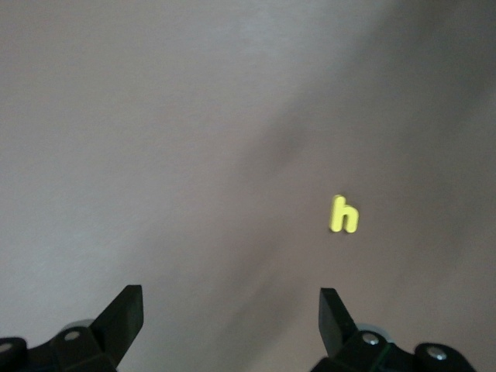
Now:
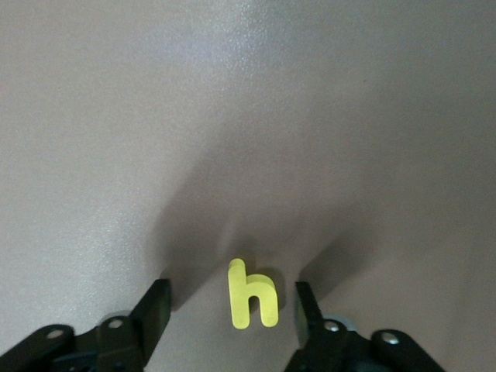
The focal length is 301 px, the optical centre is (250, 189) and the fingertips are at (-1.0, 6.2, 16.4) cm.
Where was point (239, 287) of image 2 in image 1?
[339, 209]
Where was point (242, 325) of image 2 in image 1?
[338, 229]
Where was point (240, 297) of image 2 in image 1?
[338, 214]
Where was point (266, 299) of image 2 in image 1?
[352, 217]
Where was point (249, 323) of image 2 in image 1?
[341, 229]
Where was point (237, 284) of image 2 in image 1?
[339, 206]
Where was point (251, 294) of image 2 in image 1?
[344, 213]
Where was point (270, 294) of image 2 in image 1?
[354, 214]
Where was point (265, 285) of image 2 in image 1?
[352, 209]
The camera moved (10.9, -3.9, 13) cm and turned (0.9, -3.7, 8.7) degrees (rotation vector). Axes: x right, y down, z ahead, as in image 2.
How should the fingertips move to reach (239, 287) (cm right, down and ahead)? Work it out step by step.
Match in image 1: (339, 209)
Lens distortion: small
Corrected for the turn = (339, 209) rotated by (-0.9, 3.7, -8.7) degrees = (363, 199)
Disparity in x = 363 - 239 = 124 px
Pixels from centre = 363 - 250 = 113 px
Depth = (focal length · move right - pixels from centre · move ahead) / disparity = (301 · 10.9 - 113 · 13) / 124 = (3280.9 - 1469) / 124 = 1811.9 / 124 = 14.6 cm
Right of the camera = (x - centre x) · depth / focal length = (239 - 250) · 14.6 / 301 = -0.5 cm
Down from the camera = (y - centre y) · depth / focal length = (287 - 189) · 14.6 / 301 = 4.8 cm
Offset = (right, down, depth) - fingertips = (-0.5, 4.8, 14.6) - (-1.0, 6.2, 16.4) = (0.5, -1.4, -1.8) cm
Between the fingers? maybe
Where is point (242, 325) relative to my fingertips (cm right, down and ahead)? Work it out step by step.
Match in image 1: (338, 229)
Lens distortion: small
Corrected for the turn = (338, 229) rotated by (-0.9, 3.7, -8.7) degrees = (365, 219)
Disparity in x = 365 - 242 = 123 px
Pixels from centre = 365 - 250 = 115 px
Depth = (focal length · move right - pixels from centre · move ahead) / disparity = (301 · 10.9 - 115 · 13) / 123 = (3280.9 - 1495) / 123 = 1785.9 / 123 = 14.5 cm
Right of the camera = (x - centre x) · depth / focal length = (242 - 250) · 14.5 / 301 = -0.4 cm
Down from the camera = (y - centre y) · depth / focal length = (325 - 189) · 14.5 / 301 = 6.6 cm
Offset = (right, down, depth) - fingertips = (-0.4, 6.6, 14.5) - (-1.0, 6.2, 16.4) = (0.6, 0.4, -1.9) cm
Between the fingers? yes
